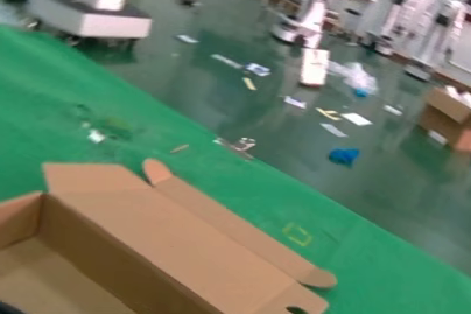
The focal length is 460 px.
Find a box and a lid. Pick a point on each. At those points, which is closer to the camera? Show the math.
Box: pixel (462, 125), depth: about 405.0 cm
Lid: pixel (211, 265), depth: about 47.4 cm
Depths: 47.4 < 405.0
Closer to the camera: lid
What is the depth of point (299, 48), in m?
5.53
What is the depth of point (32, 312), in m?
0.38
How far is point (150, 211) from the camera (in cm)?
53.1
